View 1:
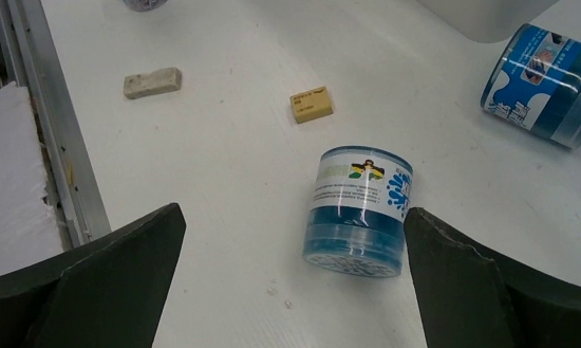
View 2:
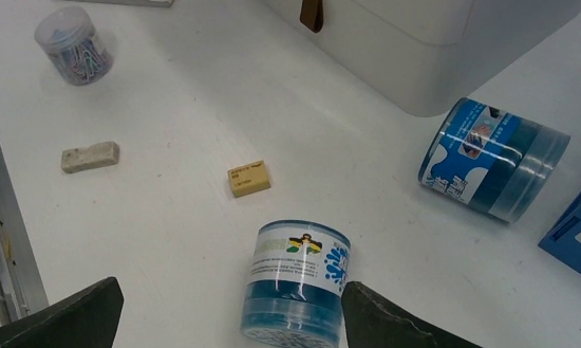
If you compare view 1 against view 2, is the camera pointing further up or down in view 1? down
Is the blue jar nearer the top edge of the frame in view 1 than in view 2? yes
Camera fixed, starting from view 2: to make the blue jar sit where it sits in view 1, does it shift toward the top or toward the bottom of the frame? toward the top
